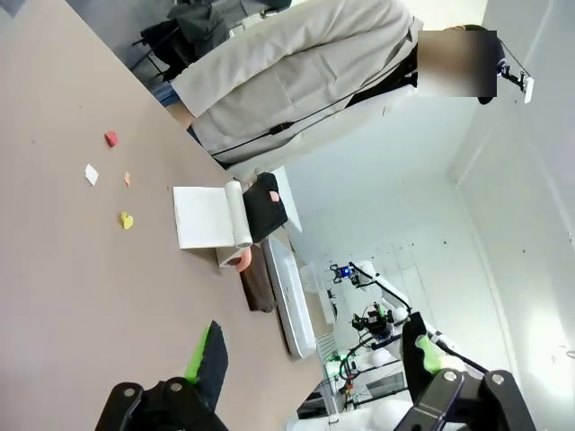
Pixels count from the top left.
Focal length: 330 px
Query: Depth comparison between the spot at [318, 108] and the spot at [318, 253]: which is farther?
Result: the spot at [318, 253]
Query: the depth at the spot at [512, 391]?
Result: ~6.8cm
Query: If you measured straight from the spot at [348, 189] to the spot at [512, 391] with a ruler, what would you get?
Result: ~395.4cm
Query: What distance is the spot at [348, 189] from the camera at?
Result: ~394.0cm
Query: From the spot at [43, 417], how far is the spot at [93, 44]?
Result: ~43.7cm
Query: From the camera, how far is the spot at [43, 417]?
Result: ~15.0cm
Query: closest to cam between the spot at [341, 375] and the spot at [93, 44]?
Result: the spot at [93, 44]
